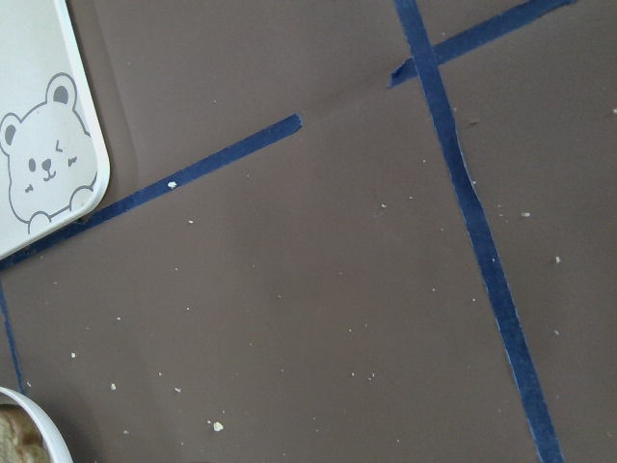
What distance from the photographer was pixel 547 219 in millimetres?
197

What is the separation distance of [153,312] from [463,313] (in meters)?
0.205

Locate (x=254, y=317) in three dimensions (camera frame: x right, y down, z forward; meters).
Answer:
(-0.034, 0.053, 0.271)

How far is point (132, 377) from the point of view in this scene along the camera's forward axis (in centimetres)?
32.1

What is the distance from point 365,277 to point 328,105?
9.5cm

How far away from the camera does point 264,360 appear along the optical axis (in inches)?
10.59

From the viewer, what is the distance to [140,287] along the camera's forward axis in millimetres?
312

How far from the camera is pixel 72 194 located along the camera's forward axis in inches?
13.18

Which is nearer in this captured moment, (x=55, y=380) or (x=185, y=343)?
(x=185, y=343)

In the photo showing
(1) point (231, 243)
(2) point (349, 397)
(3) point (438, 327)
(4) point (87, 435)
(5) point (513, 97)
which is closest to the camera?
(5) point (513, 97)

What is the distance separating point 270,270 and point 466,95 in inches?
5.55

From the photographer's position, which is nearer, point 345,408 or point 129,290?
point 345,408

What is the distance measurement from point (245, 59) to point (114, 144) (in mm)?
120

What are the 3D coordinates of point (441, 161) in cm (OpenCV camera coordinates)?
(6.4, -3.3, 21.6)

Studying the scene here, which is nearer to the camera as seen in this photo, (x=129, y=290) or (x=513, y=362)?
(x=513, y=362)

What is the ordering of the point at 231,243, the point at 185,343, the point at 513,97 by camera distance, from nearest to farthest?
the point at 513,97, the point at 231,243, the point at 185,343

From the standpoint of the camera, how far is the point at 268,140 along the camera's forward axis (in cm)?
25.9

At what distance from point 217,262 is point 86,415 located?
0.182 metres

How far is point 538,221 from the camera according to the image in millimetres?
199

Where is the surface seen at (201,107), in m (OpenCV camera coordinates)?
(-0.068, -0.077, 0.279)

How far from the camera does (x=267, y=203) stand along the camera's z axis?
262 mm

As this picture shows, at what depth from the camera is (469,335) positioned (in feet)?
0.704

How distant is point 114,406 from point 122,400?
0.011 metres
